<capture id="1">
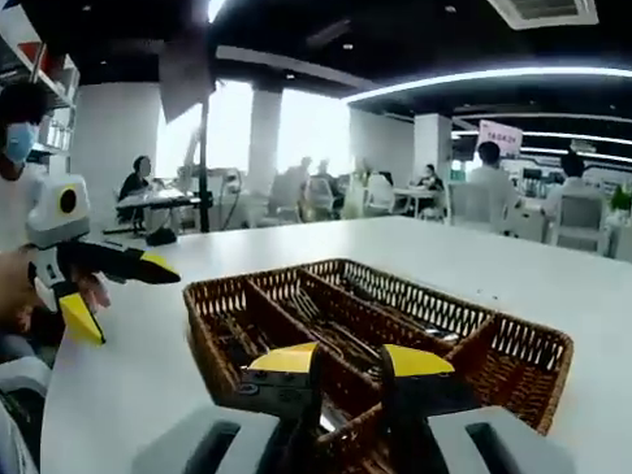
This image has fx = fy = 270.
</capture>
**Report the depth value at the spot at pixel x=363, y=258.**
62.2 centimetres

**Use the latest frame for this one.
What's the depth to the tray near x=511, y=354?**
21.2 centimetres

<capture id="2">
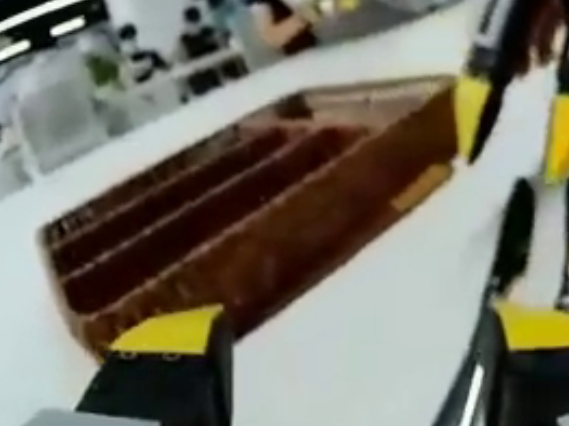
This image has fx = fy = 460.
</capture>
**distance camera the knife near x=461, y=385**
16.3 centimetres

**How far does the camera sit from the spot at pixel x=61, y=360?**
28.2 centimetres

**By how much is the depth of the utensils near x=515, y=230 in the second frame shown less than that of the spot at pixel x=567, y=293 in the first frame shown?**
13.0 centimetres

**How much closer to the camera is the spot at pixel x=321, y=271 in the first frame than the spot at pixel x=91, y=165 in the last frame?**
51.5 centimetres

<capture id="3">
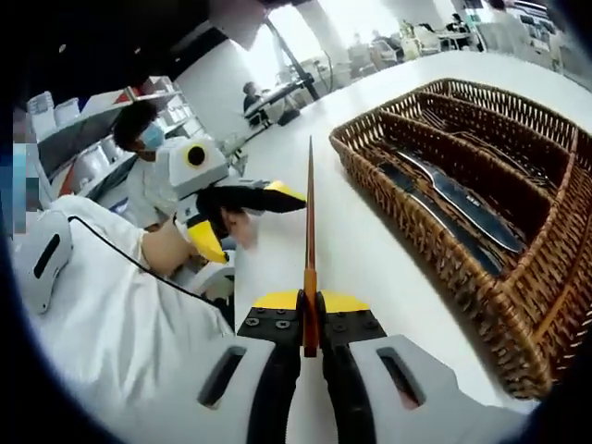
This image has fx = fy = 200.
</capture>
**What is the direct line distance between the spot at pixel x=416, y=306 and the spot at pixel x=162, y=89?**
373.6 centimetres

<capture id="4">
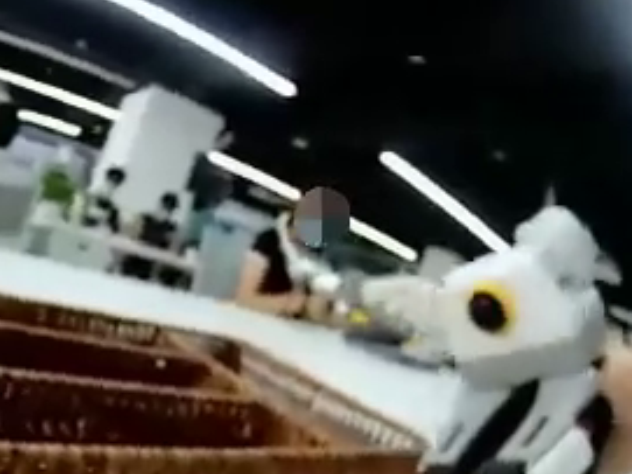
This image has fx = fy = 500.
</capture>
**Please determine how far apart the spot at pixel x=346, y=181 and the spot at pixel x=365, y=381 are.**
402.8 centimetres

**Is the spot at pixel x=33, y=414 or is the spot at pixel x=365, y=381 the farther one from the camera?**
the spot at pixel x=365, y=381

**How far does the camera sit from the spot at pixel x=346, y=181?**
474.1 centimetres

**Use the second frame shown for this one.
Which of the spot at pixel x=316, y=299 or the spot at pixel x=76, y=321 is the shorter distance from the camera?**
the spot at pixel x=76, y=321

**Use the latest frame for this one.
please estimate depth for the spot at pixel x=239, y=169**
473.9 centimetres

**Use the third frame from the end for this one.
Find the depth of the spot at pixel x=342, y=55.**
102.1 centimetres

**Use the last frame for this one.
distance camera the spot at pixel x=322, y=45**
333.1 centimetres

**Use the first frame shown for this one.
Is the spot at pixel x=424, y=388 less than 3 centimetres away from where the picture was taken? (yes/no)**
no

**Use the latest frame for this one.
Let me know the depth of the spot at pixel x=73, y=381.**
21.5 centimetres

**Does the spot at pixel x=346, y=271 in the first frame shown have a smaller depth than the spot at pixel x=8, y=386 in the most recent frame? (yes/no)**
no

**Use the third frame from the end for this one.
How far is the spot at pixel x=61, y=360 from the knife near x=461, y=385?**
25.4 centimetres

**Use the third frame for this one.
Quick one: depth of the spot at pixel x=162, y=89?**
210.5 centimetres

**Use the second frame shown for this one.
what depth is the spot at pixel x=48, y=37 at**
345.0 centimetres

